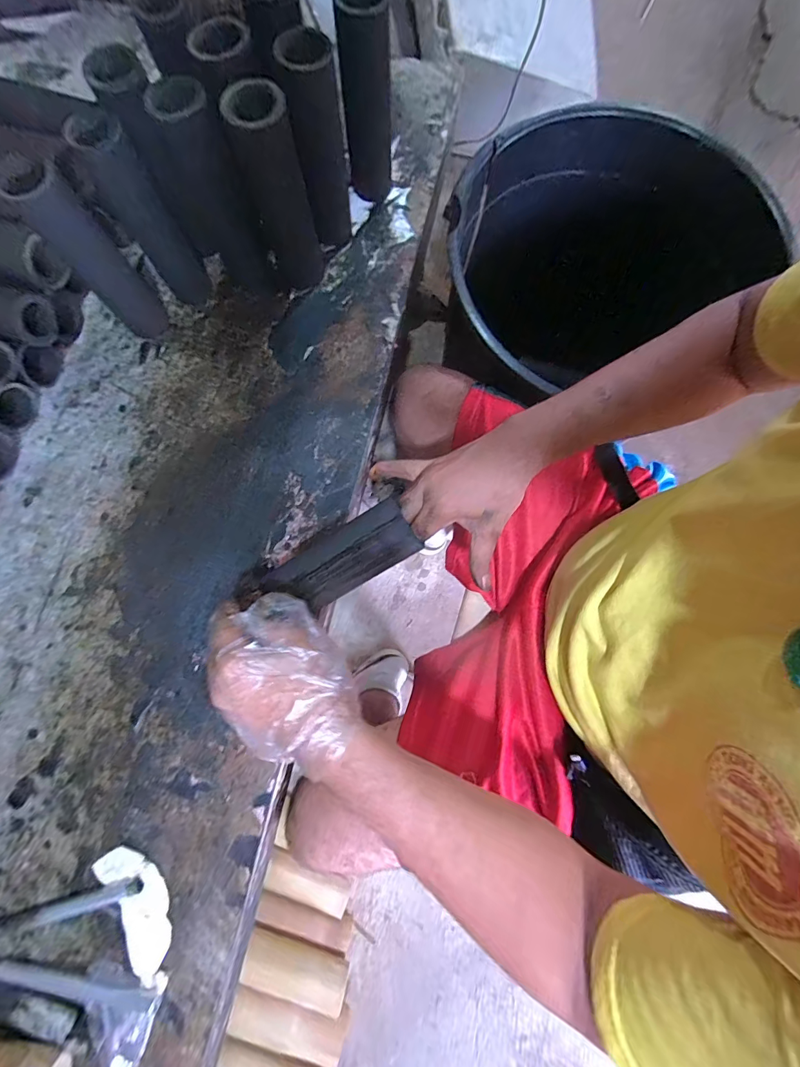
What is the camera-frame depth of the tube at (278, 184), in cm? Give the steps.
Edge pixels: (246, 78), (298, 291)
Physical size parallel to the image plane: about 23.7 cm
Size in the image = sqrt((298 - 246)^2 + (291 - 78)^2) = 219 px
Focal length: about 420 px
Distance from the camera = focal length * physical size / size in the image = 420 * 23.7 / 219 = 45.5 cm
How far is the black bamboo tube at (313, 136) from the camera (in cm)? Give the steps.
Edge pixels: (299, 26), (327, 248)
Physical size parallel to the image plane: about 23.8 cm
Size in the image = sqrt((327 - 299)^2 + (248 - 26)^2) = 224 px
Distance from the camera = focal length * physical size / size in the image = 420 * 23.8 / 224 = 44.6 cm
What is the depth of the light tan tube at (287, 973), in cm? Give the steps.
Edge pixels: (245, 955), (345, 991)
Physical size parallel to the image plane: about 18.4 cm
Size in the image = sqrt((345 - 245)^2 + (991 - 955)^2) = 106 px
Distance from the camera = focal length * physical size / size in the image = 420 * 18.4 / 106 = 72.9 cm
